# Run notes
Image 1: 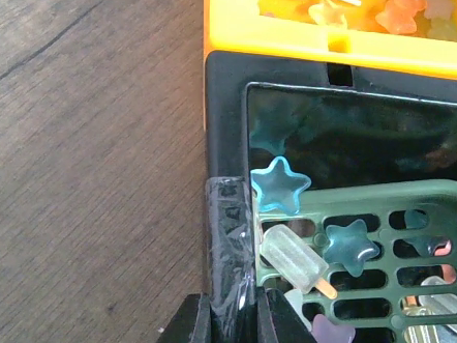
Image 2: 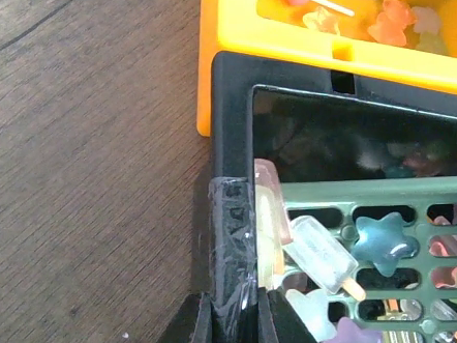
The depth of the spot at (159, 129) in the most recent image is 6.9 in.
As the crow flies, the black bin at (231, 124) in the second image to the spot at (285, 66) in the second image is 0.9 in.
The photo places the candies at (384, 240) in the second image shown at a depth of 5.8 in.
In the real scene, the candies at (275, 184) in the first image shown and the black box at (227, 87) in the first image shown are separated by 1.9 in, point to point.
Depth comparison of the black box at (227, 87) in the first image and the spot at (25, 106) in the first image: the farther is the spot at (25, 106) in the first image.
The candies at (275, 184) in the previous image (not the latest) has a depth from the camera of 5.4 in.
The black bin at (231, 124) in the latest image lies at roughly 3.7 in from the camera.
